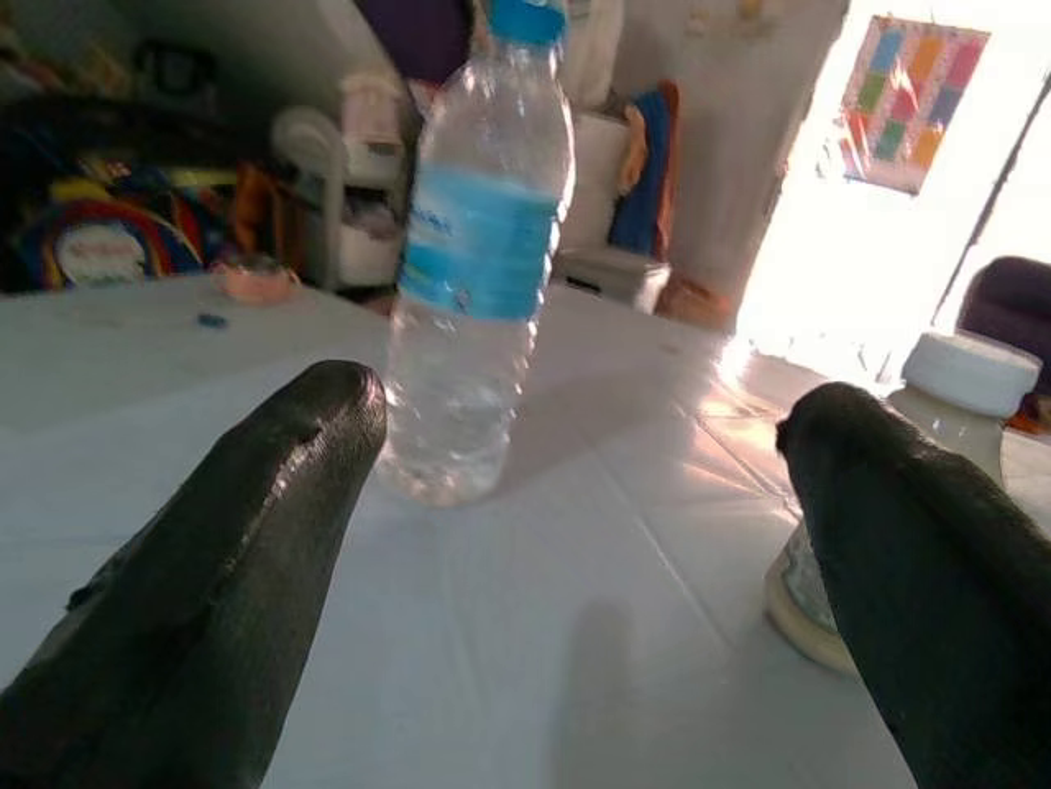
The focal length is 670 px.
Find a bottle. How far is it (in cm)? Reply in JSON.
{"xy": [498, 171], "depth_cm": 25.3}
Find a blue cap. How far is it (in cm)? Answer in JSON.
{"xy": [534, 23], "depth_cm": 25.2}
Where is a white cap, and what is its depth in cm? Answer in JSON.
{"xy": [969, 370], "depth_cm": 22.7}
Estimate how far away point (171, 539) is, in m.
0.06
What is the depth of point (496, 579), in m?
0.27
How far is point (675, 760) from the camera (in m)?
0.20
